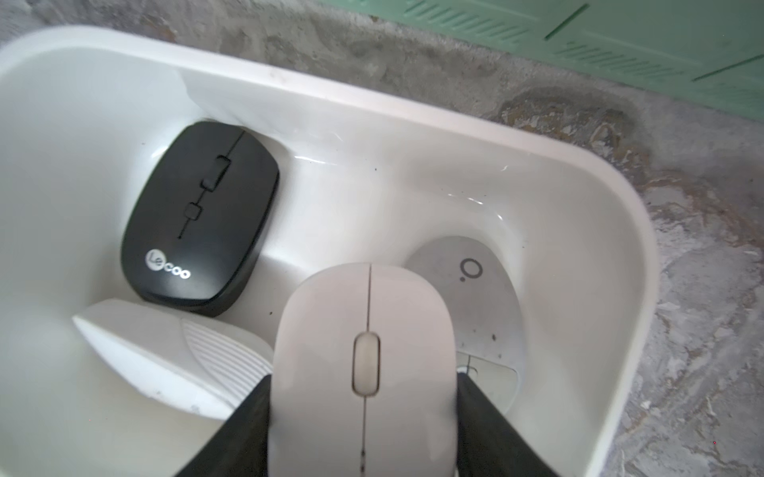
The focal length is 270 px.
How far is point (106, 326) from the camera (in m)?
0.115
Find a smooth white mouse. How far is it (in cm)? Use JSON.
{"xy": [364, 381], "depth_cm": 7.4}
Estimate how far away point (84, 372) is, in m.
0.120
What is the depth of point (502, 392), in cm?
13.1
